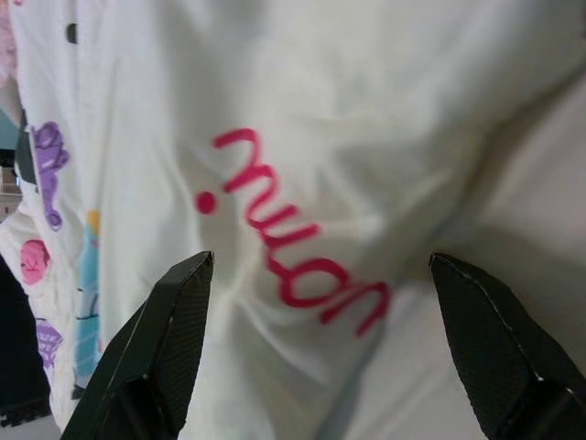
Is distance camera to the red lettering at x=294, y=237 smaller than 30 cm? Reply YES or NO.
YES
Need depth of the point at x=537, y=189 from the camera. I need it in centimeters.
8.6 cm
